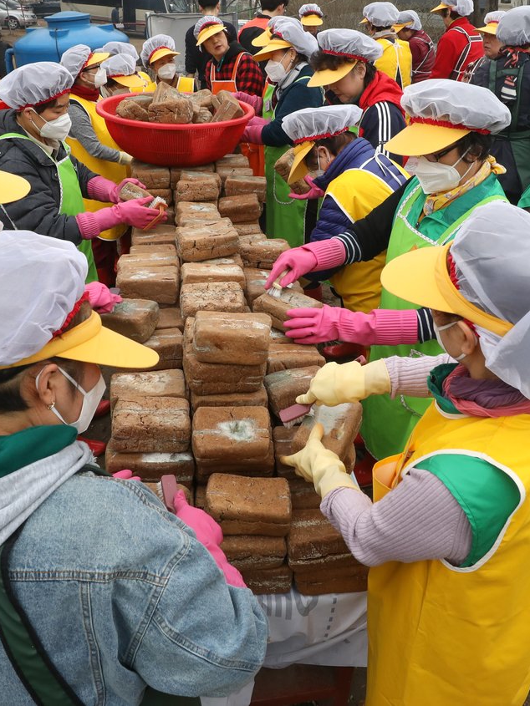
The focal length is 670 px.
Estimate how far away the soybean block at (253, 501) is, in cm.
227.5
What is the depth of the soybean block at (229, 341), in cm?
247.9
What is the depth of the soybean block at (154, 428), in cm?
243.6
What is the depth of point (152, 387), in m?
2.725
